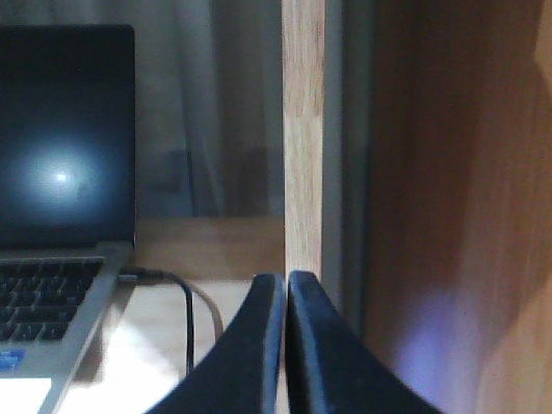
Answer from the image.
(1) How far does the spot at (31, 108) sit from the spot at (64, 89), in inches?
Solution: about 1.4 inches
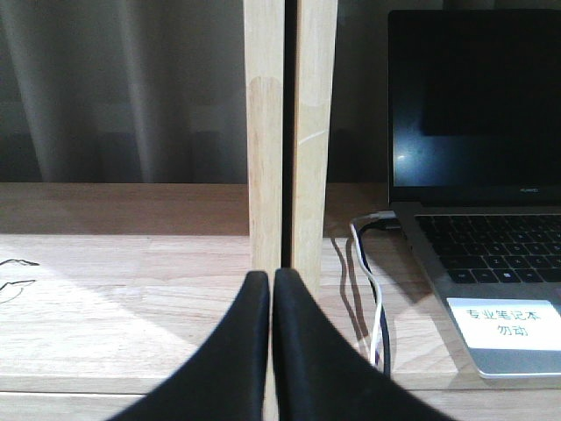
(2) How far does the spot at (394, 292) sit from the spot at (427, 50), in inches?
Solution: about 10.4 inches
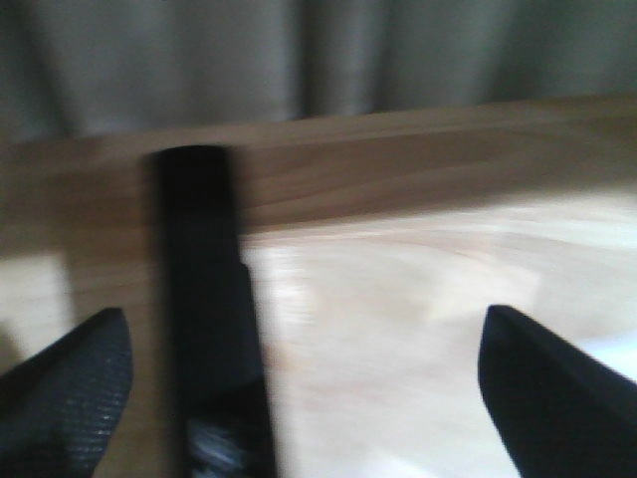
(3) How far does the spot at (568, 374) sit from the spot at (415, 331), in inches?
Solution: about 6.0 inches
